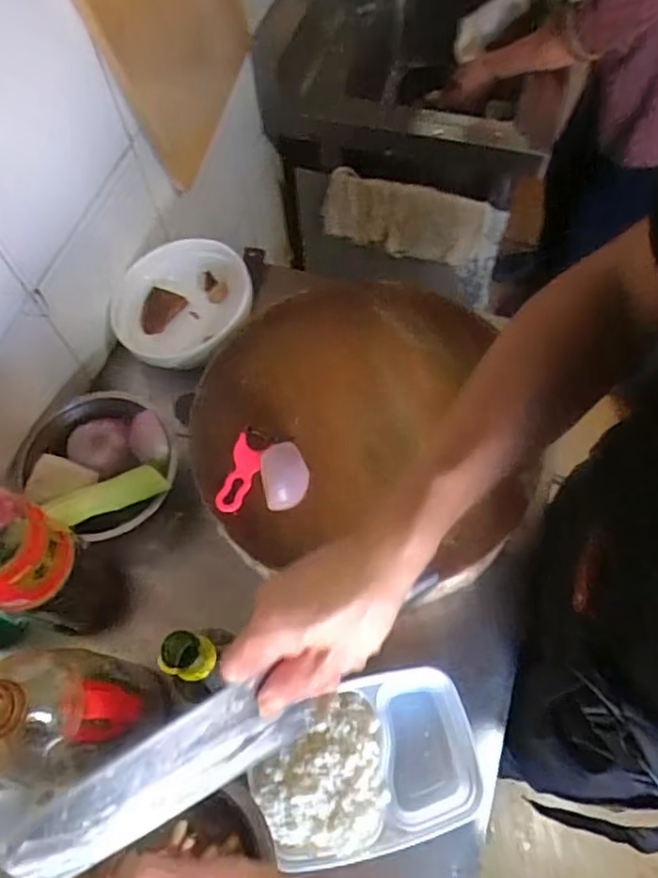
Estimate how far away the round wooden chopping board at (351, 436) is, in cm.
71.3
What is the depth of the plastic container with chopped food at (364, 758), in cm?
60.8
